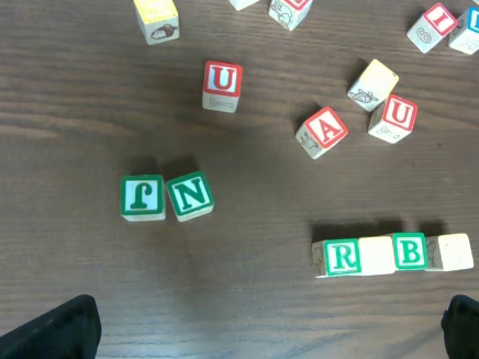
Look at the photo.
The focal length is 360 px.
[request] Which side of the image has the paler cube at (475, 31) in it, left or right?
[reply] right
[request] When the green cube at (142, 201) and the paler cube at (475, 31) are slid together sideways, which edge of the green cube at (142, 201) makes contact, right or left?
[reply] right
[request] If fog creeps into the image from the top edge, which of the paler cube at (475, 31) or the green cube at (142, 201) is swallowed first?
[reply] the paler cube
